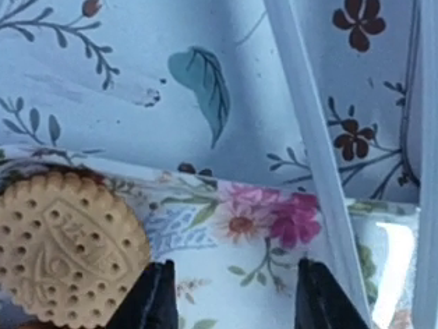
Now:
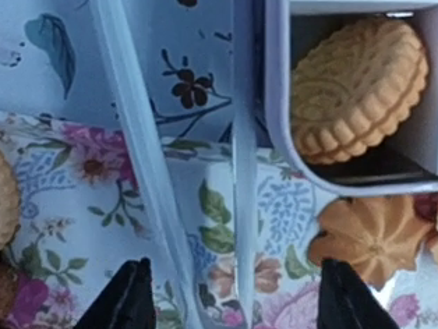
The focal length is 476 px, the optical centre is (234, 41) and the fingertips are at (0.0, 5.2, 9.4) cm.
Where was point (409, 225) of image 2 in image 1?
out of view
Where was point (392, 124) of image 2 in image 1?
out of view
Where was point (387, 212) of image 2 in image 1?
out of view
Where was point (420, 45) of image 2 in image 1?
out of view
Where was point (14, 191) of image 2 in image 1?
[147, 254]
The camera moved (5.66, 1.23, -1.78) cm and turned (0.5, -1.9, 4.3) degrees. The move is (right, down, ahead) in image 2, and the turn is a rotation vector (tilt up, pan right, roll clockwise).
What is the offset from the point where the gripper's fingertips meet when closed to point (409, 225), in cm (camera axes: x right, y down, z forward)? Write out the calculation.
Match in image 1: out of view, so can't triangulate
Depth ≈ 14.6 cm
Right of the camera ≈ 5.9 cm
Down from the camera ≈ 6.2 cm
Offset = (right, down, depth) - fingertips = (5.9, 6.2, 14.6) - (0.0, 5.2, 9.4) = (5.9, 1.0, 5.2) cm
Between the fingers? no
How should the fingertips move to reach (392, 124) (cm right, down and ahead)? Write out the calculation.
Match in image 1: out of view, so can't triangulate
Depth ≈ 10.5 cm
Right of the camera ≈ 3.7 cm
Down from the camera ≈ 1.9 cm
Offset = (right, down, depth) - fingertips = (3.7, 1.9, 10.5) - (0.0, 5.2, 9.4) = (3.7, -3.3, 1.1) cm
Between the fingers? no
